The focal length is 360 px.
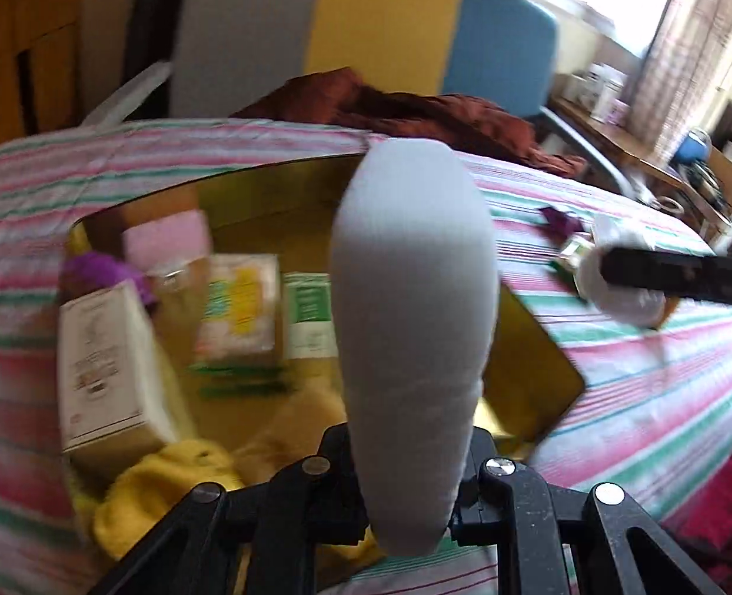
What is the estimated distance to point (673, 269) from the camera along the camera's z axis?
99 mm

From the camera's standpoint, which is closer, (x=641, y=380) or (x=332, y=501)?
(x=332, y=501)

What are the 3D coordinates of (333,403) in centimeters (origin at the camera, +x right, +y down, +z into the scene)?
(-1.6, 5.0, 16.7)

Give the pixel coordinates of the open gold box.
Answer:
(529, 366)

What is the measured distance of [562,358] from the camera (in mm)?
198

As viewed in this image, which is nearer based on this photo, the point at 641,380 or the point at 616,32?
the point at 641,380

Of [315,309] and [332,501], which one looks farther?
[315,309]

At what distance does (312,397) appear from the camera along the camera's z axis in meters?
0.17

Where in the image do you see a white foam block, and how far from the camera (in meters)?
(413,312), 0.043 meters

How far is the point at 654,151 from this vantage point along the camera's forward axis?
116.4 cm

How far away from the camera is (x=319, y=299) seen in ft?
0.74

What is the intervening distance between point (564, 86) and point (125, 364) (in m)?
1.69

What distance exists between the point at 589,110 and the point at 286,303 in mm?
1460

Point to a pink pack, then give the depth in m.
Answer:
(169, 236), 0.241 m

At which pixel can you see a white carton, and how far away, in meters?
[106,359], 0.148 meters

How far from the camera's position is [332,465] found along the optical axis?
0.264ft

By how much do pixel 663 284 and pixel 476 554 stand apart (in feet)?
0.56

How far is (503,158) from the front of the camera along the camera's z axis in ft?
1.90

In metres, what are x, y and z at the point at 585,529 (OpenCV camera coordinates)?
(0.046, 0.051, 0.056)

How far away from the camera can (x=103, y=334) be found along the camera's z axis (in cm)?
15.7

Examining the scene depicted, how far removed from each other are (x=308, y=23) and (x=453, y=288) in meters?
1.00

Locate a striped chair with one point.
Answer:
[371, 19]

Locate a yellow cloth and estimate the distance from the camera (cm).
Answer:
(166,488), 11.5 cm
